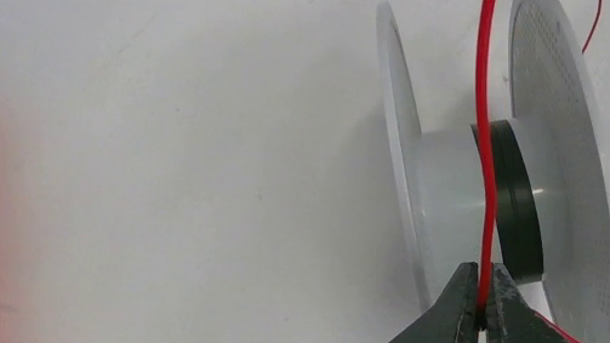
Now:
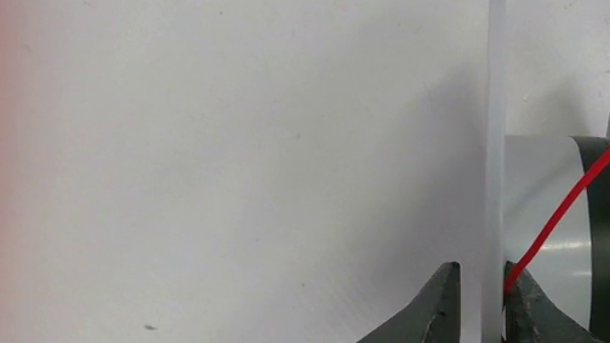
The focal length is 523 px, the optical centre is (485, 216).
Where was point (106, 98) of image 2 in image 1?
[91, 198]
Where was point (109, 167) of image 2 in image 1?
[105, 255]
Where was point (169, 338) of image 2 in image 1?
out of view
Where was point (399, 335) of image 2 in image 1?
on the gripper
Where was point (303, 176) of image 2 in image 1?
[271, 230]
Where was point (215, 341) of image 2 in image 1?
out of view
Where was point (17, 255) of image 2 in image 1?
out of view
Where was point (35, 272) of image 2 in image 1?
out of view
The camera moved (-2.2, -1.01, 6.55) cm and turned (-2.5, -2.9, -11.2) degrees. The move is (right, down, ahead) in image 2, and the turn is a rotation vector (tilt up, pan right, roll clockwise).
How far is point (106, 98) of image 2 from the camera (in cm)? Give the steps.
Same point in image 1: (91, 198)
Lens distortion: small
With the camera's turn undone = (91, 198) rotated by (2.5, 2.9, 11.2) degrees = (142, 105)
Parallax in x = 142 - 106 = 36 px
Pixels from centre = 142 - 485 = -343 px
Depth = (focal length * move right - pixels from centre * move ahead) / parallax = (523 * (-2.2) - (-343) * 6.55) / 36 = (-1150.6 - (-2246.65)) / 36 = 1096.05 / 36 = 30.4 cm
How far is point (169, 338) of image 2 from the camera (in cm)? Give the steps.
Same point in image 1: out of view, so can't triangulate
Estimated depth ~ 29.7 cm
